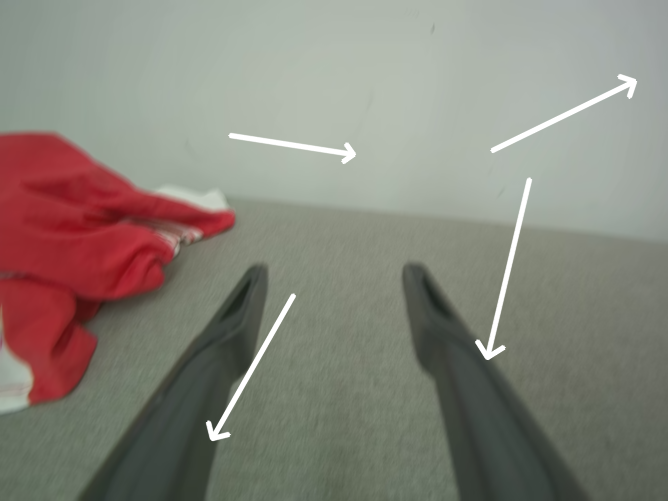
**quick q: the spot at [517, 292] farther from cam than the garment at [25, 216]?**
Yes.

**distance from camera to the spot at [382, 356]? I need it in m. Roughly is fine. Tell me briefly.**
Approximately 0.23m.

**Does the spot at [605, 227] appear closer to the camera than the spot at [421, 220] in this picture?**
No.

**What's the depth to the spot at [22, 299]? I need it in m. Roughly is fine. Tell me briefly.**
It's roughly 0.20m from the lens.

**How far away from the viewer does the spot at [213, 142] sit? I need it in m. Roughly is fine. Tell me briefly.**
I'd say 0.57m.

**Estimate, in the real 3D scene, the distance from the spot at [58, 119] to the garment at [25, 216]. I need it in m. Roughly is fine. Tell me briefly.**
Roughly 0.51m in a straight line.

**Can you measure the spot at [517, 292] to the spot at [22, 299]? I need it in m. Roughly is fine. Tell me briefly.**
It comes to 0.36m.

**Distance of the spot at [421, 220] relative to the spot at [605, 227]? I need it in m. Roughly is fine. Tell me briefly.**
I'd say 0.44m.

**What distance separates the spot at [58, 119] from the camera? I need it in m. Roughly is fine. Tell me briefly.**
Maybe 0.57m.

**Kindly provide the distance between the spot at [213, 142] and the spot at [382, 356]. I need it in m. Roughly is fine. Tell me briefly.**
The distance is about 0.49m.

